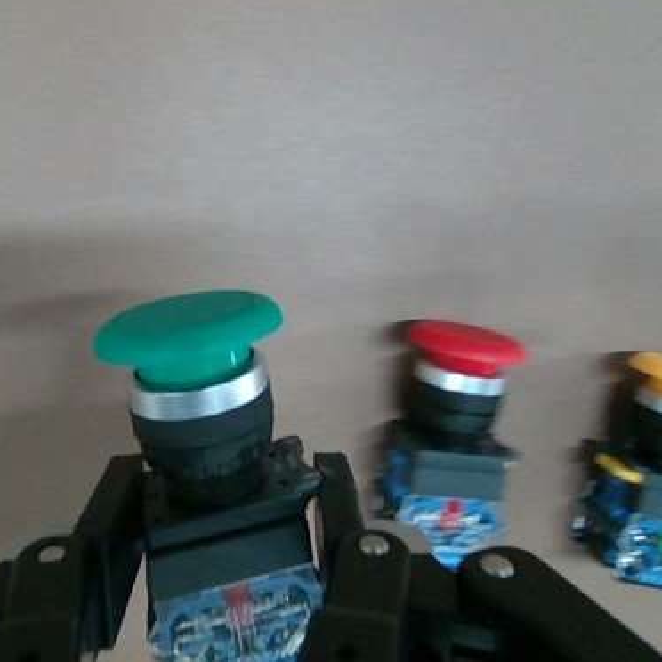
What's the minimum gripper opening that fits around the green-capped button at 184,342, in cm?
3.5cm
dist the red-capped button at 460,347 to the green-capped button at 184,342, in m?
0.118m
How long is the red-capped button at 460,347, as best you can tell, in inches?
1.5in
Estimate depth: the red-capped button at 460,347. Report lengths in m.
0.217m
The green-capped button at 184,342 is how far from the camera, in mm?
128mm
